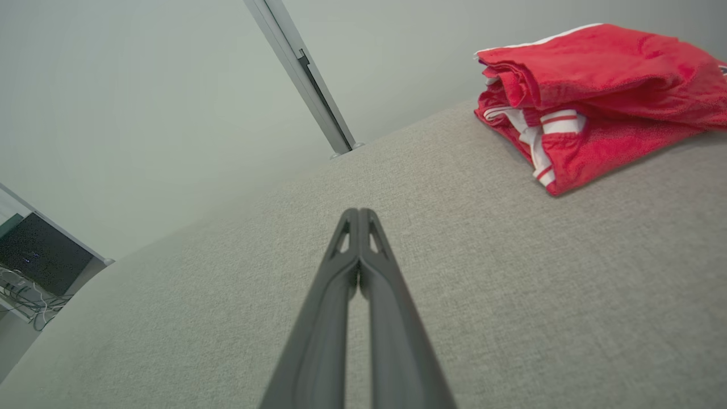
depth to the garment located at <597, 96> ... 20cm
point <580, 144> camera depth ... 21cm
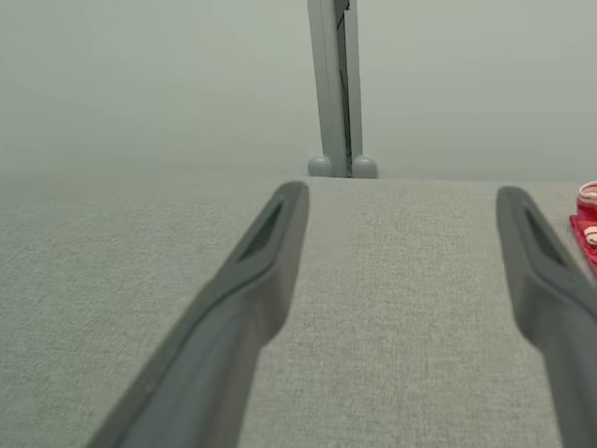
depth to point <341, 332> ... 29cm
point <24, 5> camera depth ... 76cm
